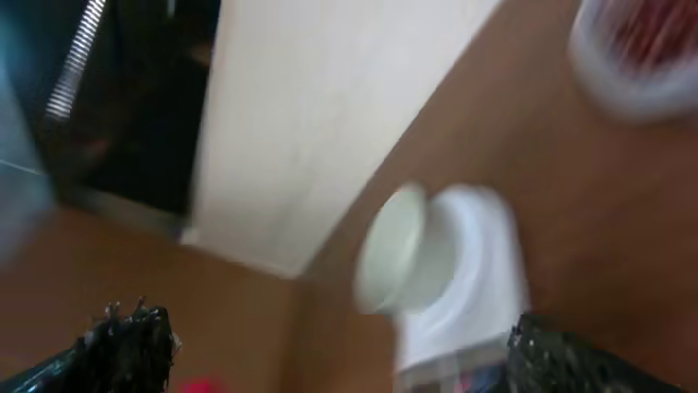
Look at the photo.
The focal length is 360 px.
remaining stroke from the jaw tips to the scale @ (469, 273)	6.4 in
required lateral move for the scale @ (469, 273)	right
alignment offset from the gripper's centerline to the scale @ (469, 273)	3.9 in to the right and 4.1 in down
